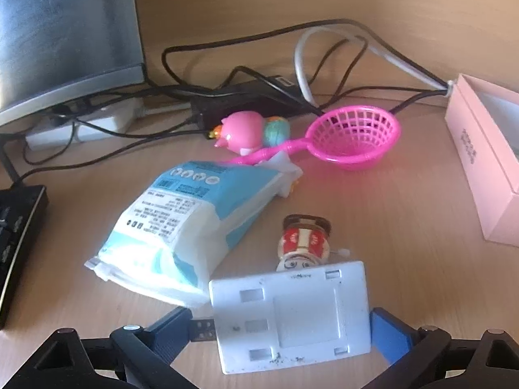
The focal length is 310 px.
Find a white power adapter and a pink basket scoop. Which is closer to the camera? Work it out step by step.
White power adapter: at (293, 315), depth: about 13.8 cm
Pink basket scoop: at (354, 137), depth: about 26.5 cm
Depths: 13.8 < 26.5
Closer to the camera: white power adapter
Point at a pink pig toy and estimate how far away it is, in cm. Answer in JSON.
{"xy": [244, 129], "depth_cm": 24.7}
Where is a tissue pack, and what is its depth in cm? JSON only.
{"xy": [193, 229], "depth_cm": 16.0}
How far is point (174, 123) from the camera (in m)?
0.313
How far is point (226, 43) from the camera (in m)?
0.256
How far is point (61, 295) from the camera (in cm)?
18.0
